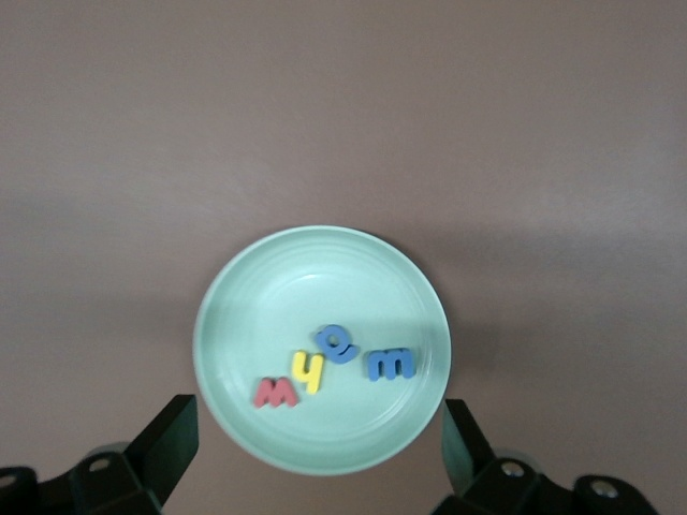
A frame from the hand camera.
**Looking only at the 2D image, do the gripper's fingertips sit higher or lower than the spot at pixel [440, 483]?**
In the 2D image, the gripper's fingertips appear higher than the spot at pixel [440, 483].

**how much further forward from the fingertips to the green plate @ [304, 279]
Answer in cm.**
That'd be 17.9 centimeters.

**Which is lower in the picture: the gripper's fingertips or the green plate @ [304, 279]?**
The gripper's fingertips are lower in the picture.

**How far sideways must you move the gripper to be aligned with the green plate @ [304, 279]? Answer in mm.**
Approximately 25 millimeters left.

